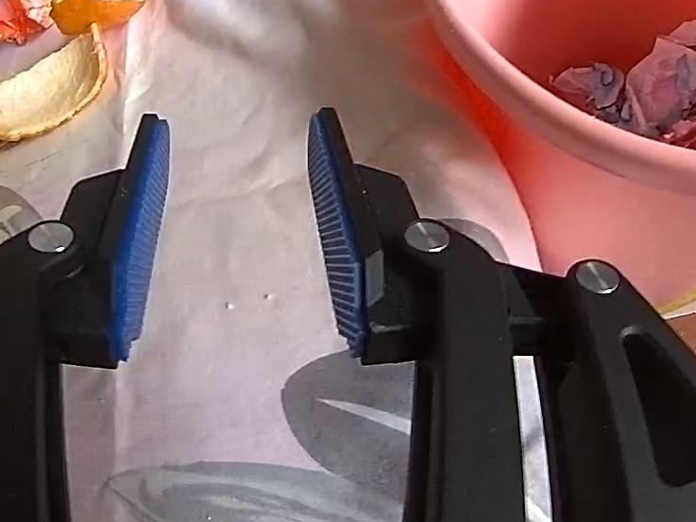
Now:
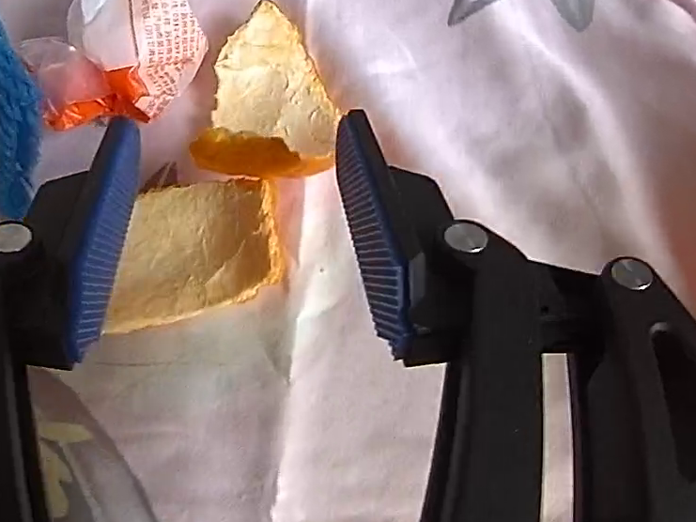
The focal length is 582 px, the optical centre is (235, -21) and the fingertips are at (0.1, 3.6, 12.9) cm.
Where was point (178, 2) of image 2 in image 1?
out of view
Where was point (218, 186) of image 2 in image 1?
[76, 43]
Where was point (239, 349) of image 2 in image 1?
[98, 129]
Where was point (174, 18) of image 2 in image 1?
out of view
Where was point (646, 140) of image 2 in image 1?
out of view
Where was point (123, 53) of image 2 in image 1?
out of view
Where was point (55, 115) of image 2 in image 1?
out of view
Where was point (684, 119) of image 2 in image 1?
out of view
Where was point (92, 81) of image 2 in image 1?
[1, 7]
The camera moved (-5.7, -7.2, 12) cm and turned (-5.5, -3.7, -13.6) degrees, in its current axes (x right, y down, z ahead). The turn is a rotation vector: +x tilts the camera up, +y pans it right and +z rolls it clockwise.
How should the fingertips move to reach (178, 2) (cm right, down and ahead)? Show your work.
Match in image 1: out of view, so can't triangulate
Depth ≈ 18.6 cm
Right of the camera = (x - centre x) × depth / focal length = (178 - 235) × 18.6 / 582 = -1.8 cm
Down from the camera = (y - centre y) × depth / focal length = (2 - (-21)) × 18.6 / 582 = 0.7 cm
From the fingertips = (right, down, depth) - fingertips = (-1.8, 0.7, 18.6) - (0.1, 3.6, 12.9) = (-1.9, -2.9, 5.7) cm
Between the fingers? no
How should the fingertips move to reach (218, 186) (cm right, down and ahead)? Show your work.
Match in image 1: (76, 43)
Lens distortion: small
With the camera's turn undone = (76, 43) rotated by (5.5, 3.7, 13.6) degrees = (112, -47)
Disparity in y = -47 - 186 = -233 px
Pixels from centre = -47 - (-21) = -26 px
Depth = (focal length × move down - pixels from centre × move ahead) / disparity = (582 × (-7.2) - (-26) × 12) / (-233) = (-4190.4 - (-312)) / (-233) = -3878.4 / (-233) = 16.6 cm
Right of the camera ≈ -0.5 cm
Down from the camera ≈ 6.2 cm
From the fingertips = (right, down, depth) - fingertips = (-0.5, 6.2, 16.6) - (0.1, 3.6, 12.9) = (-0.6, 2.6, 3.7) cm
Between the fingers? no
